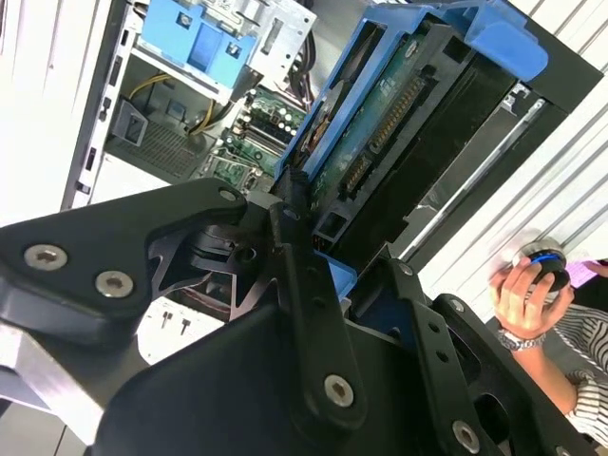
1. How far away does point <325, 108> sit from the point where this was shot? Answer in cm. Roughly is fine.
18 cm.
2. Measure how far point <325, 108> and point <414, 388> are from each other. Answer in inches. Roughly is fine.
5 in.
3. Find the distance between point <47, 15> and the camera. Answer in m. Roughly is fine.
0.45 m.
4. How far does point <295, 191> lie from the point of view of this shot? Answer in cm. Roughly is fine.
14 cm.
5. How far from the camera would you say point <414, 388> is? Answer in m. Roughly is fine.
0.08 m.
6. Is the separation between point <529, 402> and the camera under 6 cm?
No.
